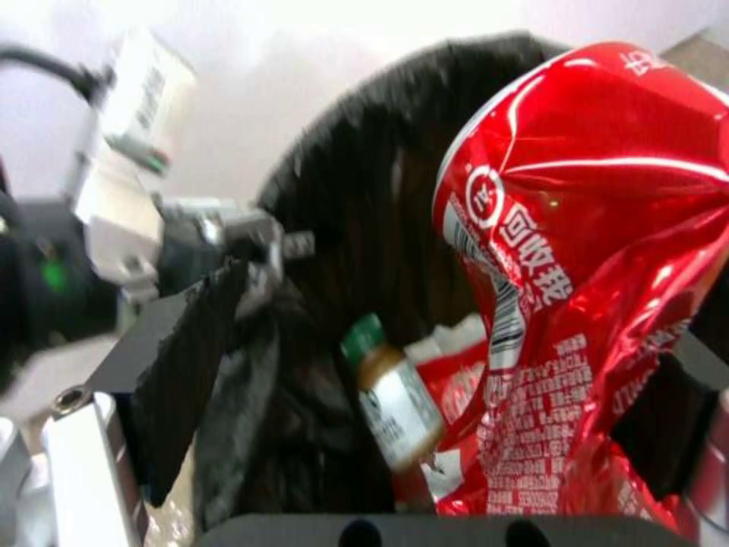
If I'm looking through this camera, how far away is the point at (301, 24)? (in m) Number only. 0.434
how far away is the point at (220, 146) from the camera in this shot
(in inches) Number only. 18.2
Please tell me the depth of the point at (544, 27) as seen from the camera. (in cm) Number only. 60.0
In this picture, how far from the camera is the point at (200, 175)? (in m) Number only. 0.471
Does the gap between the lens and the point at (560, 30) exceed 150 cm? no
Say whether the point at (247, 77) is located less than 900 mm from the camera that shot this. yes
